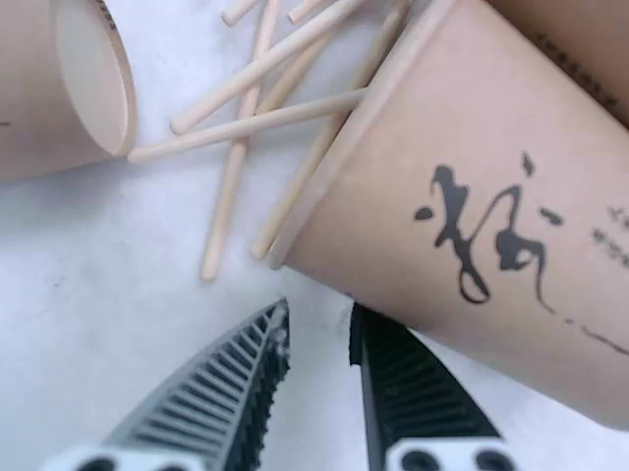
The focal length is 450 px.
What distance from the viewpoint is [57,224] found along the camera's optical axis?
0.165 meters

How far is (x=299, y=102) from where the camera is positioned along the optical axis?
16.2cm

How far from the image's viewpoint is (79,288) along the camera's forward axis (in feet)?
0.544

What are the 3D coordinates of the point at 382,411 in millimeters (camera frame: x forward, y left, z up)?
(89, -15, -36)

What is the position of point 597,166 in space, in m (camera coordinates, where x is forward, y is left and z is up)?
(0.094, -0.061, 0.014)

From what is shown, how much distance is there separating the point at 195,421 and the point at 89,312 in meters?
0.095

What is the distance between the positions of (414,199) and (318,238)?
2.3 centimetres

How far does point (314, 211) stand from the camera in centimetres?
9.4

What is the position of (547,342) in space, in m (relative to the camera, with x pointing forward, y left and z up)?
(0.103, -0.056, -0.026)

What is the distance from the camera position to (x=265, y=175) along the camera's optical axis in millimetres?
165

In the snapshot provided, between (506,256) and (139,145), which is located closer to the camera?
(506,256)

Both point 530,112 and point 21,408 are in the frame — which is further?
point 21,408

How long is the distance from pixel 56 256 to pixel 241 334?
0.297 feet

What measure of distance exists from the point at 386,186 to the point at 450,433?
1.87 inches

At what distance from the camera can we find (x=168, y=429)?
0.090 m

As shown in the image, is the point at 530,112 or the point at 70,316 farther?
the point at 70,316

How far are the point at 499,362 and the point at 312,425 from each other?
8.0cm

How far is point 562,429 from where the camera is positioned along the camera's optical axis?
162 mm

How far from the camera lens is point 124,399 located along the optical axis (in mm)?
165

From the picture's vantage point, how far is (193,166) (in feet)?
0.533
